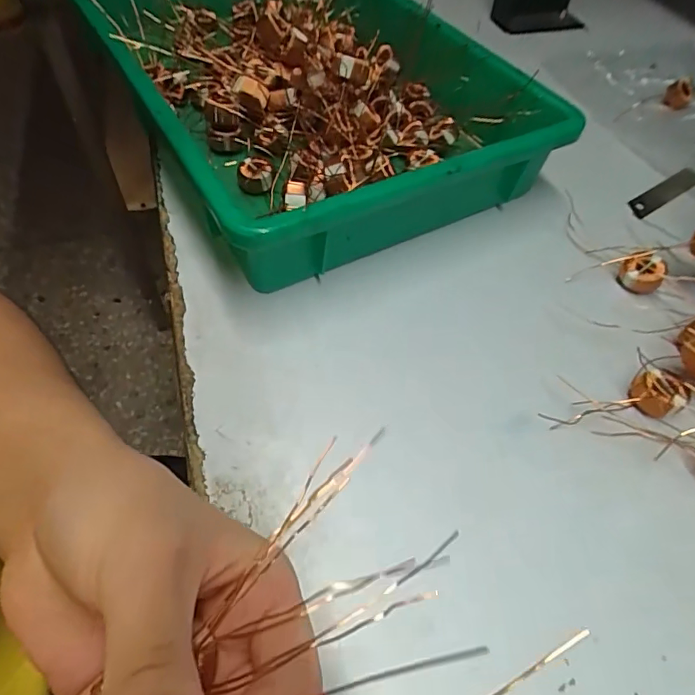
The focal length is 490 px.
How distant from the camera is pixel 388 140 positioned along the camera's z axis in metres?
0.348

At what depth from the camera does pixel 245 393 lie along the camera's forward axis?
0.248m

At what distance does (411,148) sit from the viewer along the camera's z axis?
13.94 inches

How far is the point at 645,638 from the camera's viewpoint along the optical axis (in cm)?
19.9

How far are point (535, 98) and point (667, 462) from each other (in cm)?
22.8

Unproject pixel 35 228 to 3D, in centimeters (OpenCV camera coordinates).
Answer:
(-92.8, -35.6, 144.7)

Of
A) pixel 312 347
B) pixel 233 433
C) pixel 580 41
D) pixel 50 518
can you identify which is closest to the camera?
pixel 50 518

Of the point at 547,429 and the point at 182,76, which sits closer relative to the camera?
the point at 547,429

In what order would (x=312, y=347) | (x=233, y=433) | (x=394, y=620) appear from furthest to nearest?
1. (x=312, y=347)
2. (x=233, y=433)
3. (x=394, y=620)

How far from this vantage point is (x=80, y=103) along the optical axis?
718 millimetres

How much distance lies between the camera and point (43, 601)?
14.7 cm

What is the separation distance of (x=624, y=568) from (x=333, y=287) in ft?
0.656

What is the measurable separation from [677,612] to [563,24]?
0.567m

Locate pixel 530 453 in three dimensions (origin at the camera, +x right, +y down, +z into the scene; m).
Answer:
(0.090, 0.052, 0.244)

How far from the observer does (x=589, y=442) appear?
248 millimetres

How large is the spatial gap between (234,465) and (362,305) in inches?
4.55

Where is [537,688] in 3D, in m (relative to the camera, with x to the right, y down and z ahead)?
(0.071, 0.128, 0.187)

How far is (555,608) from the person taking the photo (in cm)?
20.3

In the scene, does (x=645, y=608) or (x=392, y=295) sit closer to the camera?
(x=645, y=608)

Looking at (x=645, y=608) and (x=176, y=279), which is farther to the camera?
(x=176, y=279)

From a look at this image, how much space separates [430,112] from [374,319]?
198 mm

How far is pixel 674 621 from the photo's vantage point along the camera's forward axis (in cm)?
20.3

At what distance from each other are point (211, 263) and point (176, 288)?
1.08 inches
